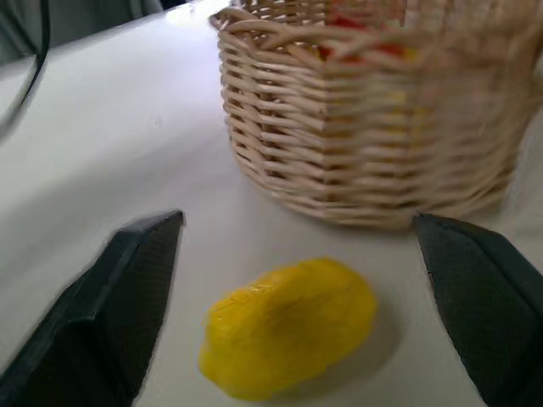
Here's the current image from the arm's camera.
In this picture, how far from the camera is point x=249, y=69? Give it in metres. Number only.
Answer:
0.159
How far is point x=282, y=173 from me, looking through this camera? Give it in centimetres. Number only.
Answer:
18.8
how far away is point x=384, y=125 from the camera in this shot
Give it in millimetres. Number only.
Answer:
143
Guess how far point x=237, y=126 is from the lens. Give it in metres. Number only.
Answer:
0.199
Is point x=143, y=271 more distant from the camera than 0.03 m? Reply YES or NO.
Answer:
YES.
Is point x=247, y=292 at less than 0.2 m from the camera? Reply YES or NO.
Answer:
YES.
